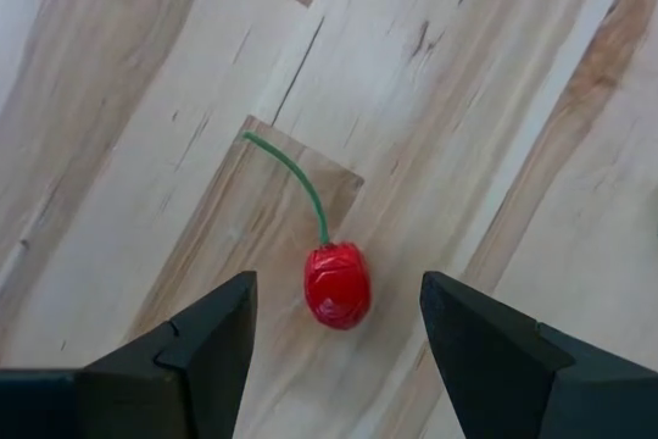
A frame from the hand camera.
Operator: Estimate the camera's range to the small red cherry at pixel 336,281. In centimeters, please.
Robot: Roughly 12.0 cm.
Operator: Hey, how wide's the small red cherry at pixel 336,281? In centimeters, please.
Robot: Roughly 2.0 cm.
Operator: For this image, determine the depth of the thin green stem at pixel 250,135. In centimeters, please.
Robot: Roughly 12.8 cm.
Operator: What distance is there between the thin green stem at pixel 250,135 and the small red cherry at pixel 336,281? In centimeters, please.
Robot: Roughly 5.4 cm.
